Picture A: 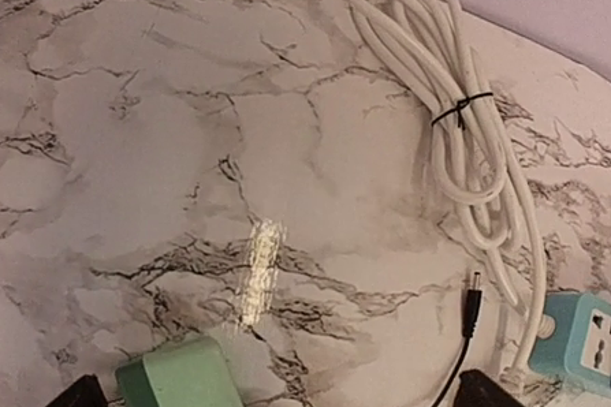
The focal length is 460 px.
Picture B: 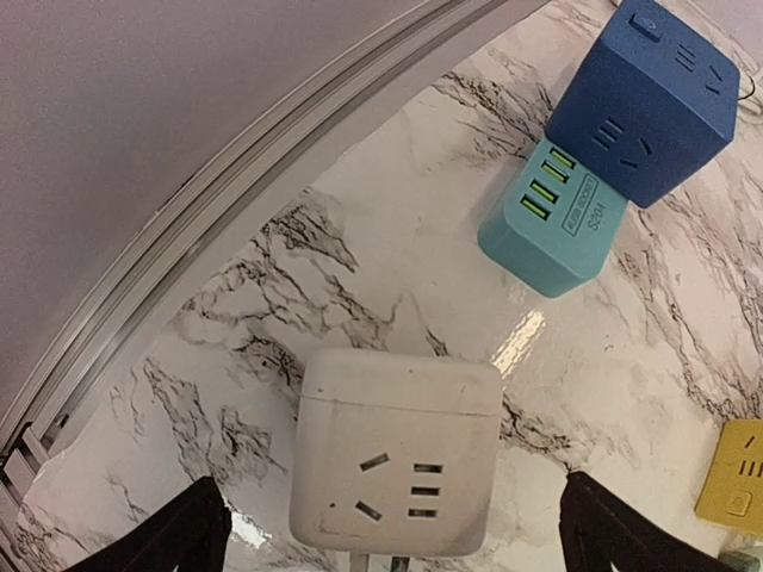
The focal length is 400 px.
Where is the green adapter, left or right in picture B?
right
